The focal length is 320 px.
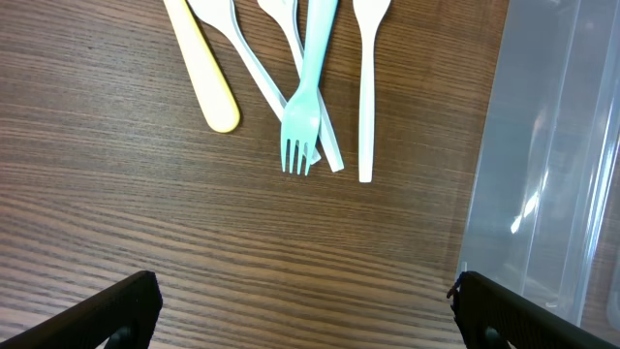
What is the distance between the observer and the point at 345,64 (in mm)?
220

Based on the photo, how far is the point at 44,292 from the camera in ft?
0.67

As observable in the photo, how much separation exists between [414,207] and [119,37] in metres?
0.23

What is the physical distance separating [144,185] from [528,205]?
0.907 ft

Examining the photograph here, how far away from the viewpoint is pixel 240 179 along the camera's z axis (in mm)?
214

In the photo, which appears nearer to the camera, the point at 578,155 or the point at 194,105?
the point at 194,105

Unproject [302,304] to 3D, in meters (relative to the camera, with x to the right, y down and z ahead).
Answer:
(-0.005, 0.091, 0.220)

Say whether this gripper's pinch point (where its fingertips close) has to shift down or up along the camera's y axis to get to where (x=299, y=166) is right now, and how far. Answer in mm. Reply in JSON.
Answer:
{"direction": "up", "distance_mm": 40}

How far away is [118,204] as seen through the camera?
0.676ft

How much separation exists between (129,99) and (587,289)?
1.193 ft

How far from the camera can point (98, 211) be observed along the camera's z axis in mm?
205

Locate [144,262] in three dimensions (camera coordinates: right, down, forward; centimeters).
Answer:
(-11.0, 5.8, 20.8)

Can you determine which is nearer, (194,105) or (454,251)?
(194,105)

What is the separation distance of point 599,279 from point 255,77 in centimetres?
30.2

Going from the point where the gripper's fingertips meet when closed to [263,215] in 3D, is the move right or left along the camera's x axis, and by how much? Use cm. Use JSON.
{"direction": "left", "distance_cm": 3.1}

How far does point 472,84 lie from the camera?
22.9 centimetres

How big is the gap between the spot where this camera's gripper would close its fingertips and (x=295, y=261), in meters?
0.13

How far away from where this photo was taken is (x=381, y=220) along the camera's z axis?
22.4 cm

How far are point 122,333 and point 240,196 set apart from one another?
136 mm

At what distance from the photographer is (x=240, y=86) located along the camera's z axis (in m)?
0.21

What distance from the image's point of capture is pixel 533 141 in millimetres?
235

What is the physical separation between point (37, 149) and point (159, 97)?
3.31 inches

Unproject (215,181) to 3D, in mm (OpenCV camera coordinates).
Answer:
(-64, 4, 212)

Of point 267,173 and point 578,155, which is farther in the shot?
point 578,155

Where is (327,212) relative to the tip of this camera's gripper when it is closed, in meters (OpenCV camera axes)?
(0.013, -0.008, 0.125)
